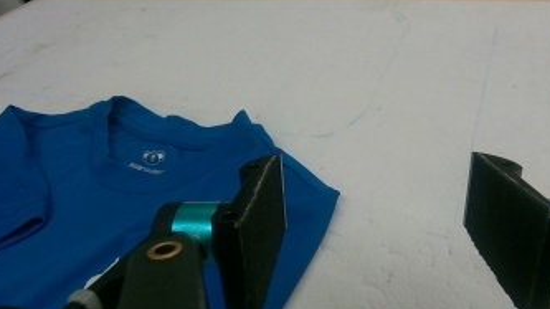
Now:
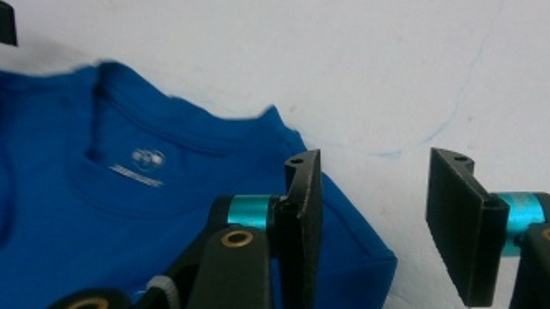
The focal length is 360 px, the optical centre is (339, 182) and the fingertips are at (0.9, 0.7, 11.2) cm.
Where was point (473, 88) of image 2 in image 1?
[381, 91]
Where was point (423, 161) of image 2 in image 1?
[349, 136]
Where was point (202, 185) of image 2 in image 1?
[195, 167]
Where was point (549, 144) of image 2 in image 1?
[429, 118]
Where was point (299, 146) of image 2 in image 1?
[264, 134]
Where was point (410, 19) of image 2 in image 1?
[340, 53]
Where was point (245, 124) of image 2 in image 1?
[223, 128]
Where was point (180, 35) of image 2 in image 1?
[171, 78]
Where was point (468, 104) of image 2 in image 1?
[378, 100]
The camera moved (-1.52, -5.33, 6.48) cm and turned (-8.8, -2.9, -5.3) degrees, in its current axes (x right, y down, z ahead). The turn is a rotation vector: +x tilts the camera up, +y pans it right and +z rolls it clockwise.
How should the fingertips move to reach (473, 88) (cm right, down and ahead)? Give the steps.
Same point in image 1: (381, 91)
Lens distortion: small
With the camera's turn undone = (381, 91) rotated by (8.8, 2.9, 5.3) degrees = (414, 34)
Parallax in x = 414 - 473 = -59 px
Pixels from centre = 414 - 339 = 75 px
Depth = (focal length * move right - pixels from centre * move ahead) / parallax = (360 * (-1.52) - 75 * 6.48) / (-59) = (-547.2 - 486) / (-59) = -1033.2 / (-59) = 17.5 cm
Right of the camera = (x - centre x) * depth / focal length = (473 - 339) * 17.5 / 360 = 6.5 cm
Down from the camera = (y - centre y) * depth / focal length = (88 - 182) * 17.5 / 360 = -4.6 cm
From the fingertips = (right, down, depth) - fingertips = (6.5, -4.6, 17.5) - (0.9, 0.7, 11.2) = (5.6, -5.3, 6.3) cm
If I closed now, would that point be between the fingertips? no
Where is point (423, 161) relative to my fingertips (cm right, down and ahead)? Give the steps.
Same point in image 1: (349, 136)
Lens distortion: small
With the camera's turn undone = (349, 136) rotated by (8.8, 2.9, 5.3) degrees = (375, 80)
Parallax in y = 80 - 161 = -81 px
Pixels from centre = 80 - 182 = -102 px
Depth = (focal length * move down - pixels from centre * move ahead) / parallax = (360 * (-5.33) - (-102) * 6.48) / (-81) = (-1918.8 - (-660.96)) / (-81) = -1257.84 / (-81) = 15.5 cm
Right of the camera = (x - centre x) * depth / focal length = (423 - 339) * 15.5 / 360 = 3.6 cm
Down from the camera = (y - centre y) * depth / focal length = (161 - 182) * 15.5 / 360 = -0.9 cm
From the fingertips = (right, down, depth) - fingertips = (3.6, -0.9, 15.5) - (0.9, 0.7, 11.2) = (2.7, -1.6, 4.3) cm
If I closed now, would that point be between the fingertips? no
